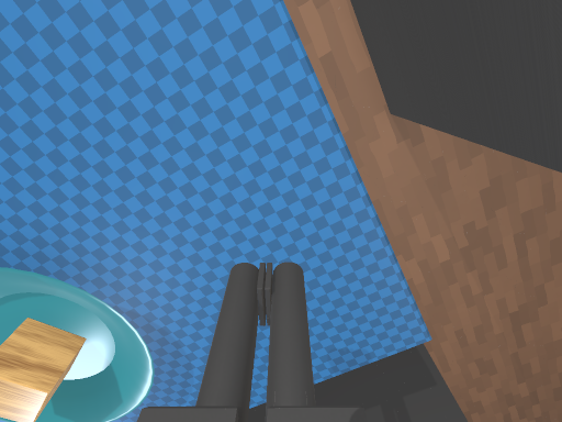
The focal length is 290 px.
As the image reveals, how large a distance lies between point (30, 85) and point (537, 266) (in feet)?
4.960

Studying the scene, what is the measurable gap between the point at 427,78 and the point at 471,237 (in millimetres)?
738

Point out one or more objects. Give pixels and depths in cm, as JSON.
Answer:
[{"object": "cube", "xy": [34, 367], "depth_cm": 19.7}, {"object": "plate", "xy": [102, 357], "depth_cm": 24.2}]

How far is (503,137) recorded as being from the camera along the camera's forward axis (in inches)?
16.57

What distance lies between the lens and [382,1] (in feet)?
1.858

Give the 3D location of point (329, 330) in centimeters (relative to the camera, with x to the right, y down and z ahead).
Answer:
(4.2, 10.1, 24.4)

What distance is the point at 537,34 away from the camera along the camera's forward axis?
0.967ft

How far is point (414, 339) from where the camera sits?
0.253 metres

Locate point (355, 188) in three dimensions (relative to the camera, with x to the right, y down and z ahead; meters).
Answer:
(0.049, -0.015, 0.188)

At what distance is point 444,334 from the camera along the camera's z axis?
1261 mm

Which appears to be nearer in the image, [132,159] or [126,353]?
[132,159]

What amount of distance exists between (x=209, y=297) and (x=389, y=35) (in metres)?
0.652

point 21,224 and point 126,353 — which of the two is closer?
point 21,224

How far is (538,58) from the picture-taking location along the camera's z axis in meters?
0.307

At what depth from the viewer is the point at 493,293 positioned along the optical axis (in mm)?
1168

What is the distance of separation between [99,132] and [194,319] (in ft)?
0.502

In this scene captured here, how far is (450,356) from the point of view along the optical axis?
1.328 meters

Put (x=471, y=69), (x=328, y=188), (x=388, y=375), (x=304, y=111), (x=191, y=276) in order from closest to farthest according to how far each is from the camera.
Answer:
1. (x=304, y=111)
2. (x=328, y=188)
3. (x=191, y=276)
4. (x=471, y=69)
5. (x=388, y=375)
